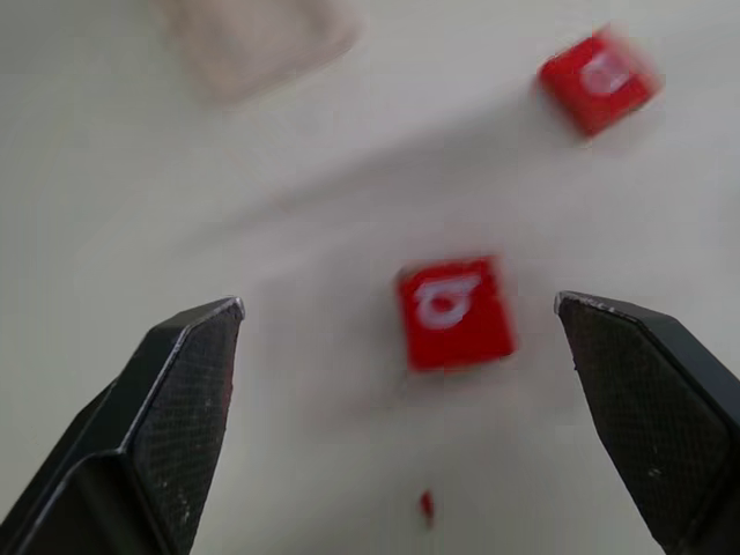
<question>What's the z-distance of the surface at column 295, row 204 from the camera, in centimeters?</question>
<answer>15.7cm</answer>
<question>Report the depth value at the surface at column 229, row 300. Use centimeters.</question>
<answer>9.7cm</answer>
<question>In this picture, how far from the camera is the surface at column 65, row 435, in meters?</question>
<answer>0.059m</answer>
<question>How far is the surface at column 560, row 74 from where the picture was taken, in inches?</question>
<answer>6.1in</answer>
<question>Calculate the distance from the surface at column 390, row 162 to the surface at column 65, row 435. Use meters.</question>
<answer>0.129m</answer>
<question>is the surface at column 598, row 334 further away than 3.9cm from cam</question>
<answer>Yes</answer>
